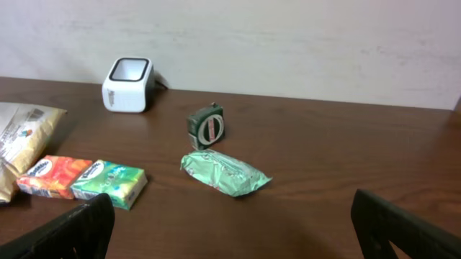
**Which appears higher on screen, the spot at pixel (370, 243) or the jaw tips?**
the jaw tips

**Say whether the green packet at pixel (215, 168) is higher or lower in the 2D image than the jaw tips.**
higher

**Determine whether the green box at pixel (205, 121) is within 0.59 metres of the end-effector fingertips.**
yes

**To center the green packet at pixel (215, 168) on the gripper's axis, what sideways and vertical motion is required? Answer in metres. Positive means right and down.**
(-0.019, 0.108)

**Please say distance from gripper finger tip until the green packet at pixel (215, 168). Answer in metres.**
0.220

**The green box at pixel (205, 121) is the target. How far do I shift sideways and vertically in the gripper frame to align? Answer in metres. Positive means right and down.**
(-0.038, 0.074)

